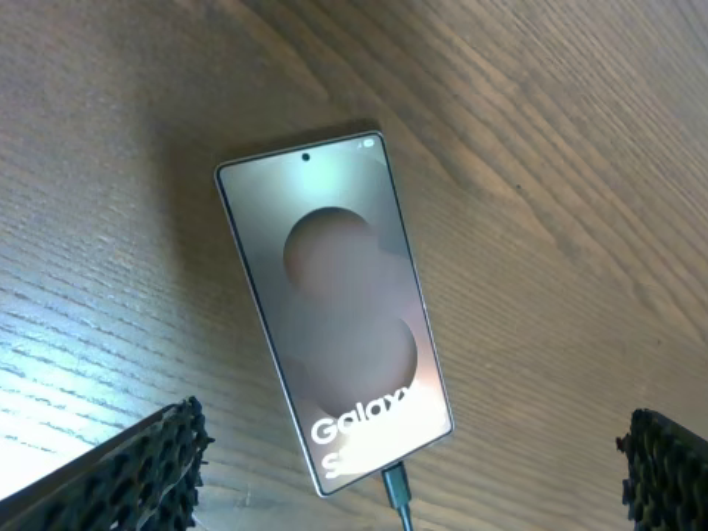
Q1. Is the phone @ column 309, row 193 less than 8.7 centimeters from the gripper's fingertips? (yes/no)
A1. no

